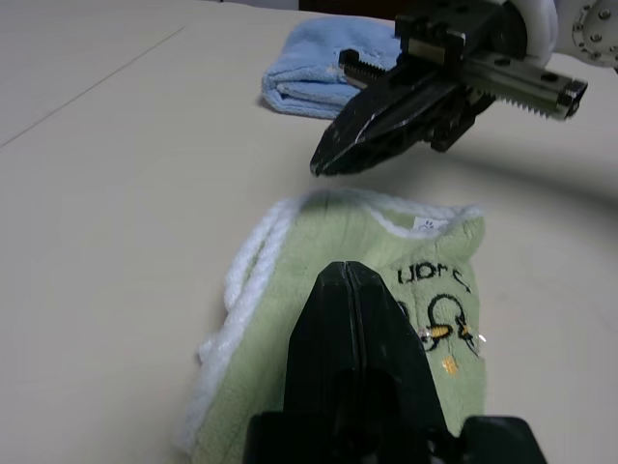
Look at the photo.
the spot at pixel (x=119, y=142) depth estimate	13.5 inches.
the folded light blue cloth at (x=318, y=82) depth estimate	14.2 inches.
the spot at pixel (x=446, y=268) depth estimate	7.4 inches.
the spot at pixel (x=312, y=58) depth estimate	14.7 inches.
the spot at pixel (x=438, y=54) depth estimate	6.8 inches.
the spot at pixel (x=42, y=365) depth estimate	8.0 inches.
